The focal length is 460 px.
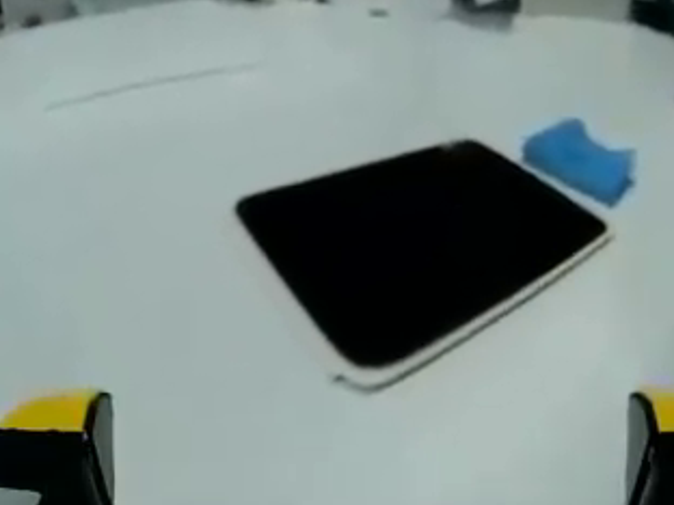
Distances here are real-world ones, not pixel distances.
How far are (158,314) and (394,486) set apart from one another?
14.8 cm

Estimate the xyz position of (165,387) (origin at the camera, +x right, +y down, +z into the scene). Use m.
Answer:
(-0.081, 0.066, 0.201)

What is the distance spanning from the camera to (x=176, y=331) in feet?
0.747

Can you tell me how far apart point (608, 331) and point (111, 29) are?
922mm

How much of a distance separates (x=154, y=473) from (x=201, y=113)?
0.357m

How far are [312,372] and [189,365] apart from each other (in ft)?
0.197

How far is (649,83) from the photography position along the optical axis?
2.186ft

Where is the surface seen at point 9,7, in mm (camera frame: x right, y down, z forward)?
(-1961, -1345, 1894)

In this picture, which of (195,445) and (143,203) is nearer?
(195,445)

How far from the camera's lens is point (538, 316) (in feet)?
0.802

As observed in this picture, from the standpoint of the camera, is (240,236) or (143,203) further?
(143,203)

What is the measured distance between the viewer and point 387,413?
199 millimetres

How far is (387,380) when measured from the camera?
20.9cm

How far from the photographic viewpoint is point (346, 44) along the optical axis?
0.651 metres

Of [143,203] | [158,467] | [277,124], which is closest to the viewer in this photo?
[158,467]

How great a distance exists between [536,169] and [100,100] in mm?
472

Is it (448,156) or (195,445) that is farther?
(448,156)

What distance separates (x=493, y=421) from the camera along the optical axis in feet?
0.637

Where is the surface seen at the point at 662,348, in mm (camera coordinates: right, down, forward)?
(191, 64, 220)

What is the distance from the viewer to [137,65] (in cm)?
55.2

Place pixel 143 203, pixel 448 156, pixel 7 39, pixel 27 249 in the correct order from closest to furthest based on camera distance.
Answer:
pixel 27 249 < pixel 143 203 < pixel 448 156 < pixel 7 39

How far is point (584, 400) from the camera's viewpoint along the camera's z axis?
20.0cm

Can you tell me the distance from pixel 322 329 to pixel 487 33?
2.613 ft
